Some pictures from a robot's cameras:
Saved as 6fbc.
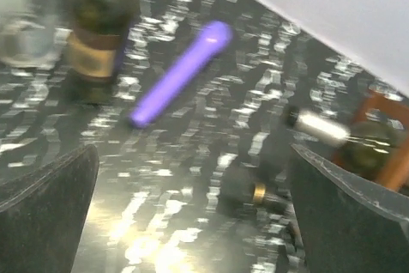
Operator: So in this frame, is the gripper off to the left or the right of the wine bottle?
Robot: right
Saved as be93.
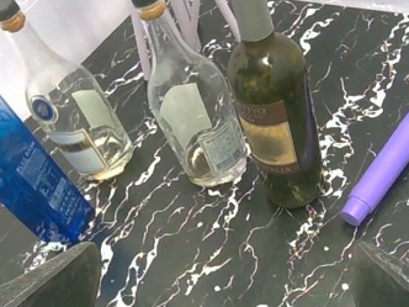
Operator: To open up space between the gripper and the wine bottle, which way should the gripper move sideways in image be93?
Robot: left
